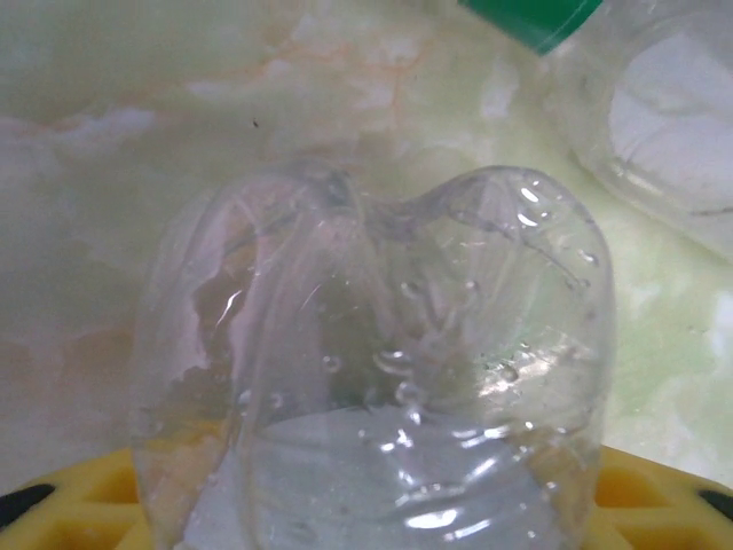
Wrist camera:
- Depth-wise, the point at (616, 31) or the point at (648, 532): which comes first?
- The point at (648, 532)
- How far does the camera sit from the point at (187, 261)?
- 9.1 centimetres
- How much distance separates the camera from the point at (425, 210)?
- 9.8 centimetres
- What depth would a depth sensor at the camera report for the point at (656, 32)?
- 10.5 centimetres
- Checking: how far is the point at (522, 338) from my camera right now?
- 9.6 centimetres
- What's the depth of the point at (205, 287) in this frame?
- 8.9 centimetres
